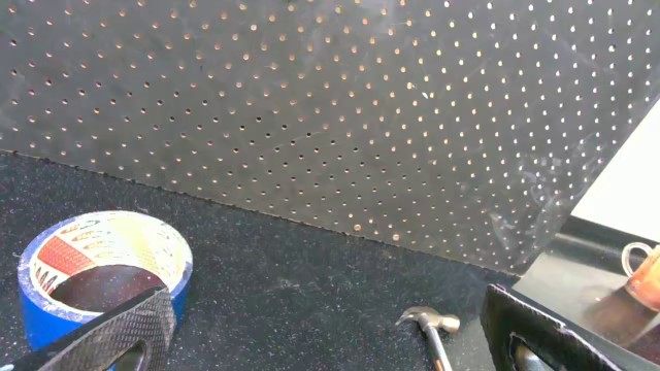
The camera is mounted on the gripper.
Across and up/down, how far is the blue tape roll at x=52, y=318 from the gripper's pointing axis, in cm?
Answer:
The gripper should go 14.1 centimeters to the left and 6.4 centimeters down.
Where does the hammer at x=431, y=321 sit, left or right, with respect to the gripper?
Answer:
Right, that's it.
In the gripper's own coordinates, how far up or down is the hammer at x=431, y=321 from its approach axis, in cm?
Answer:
The up/down move of the end effector in its own frame that lines it up with the hammer at x=431, y=321 is 18.0 centimeters down.
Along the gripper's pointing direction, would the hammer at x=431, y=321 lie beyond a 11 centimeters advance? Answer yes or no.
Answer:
yes
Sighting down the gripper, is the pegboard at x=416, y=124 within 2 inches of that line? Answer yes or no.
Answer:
no
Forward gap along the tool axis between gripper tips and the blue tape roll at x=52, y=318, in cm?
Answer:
Roughly 4.2 centimeters.
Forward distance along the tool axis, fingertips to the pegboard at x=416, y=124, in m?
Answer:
0.260 meters in the pointing direction.
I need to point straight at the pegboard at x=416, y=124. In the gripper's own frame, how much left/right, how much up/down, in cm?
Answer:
To center the pegboard at x=416, y=124 on the tool axis, the gripper moves 8.4 centimeters to the right and 3.1 centimeters down.
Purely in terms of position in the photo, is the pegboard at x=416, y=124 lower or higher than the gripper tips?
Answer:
In the photo, the pegboard at x=416, y=124 appears higher than the gripper tips.
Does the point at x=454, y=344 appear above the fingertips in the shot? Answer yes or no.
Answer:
No.
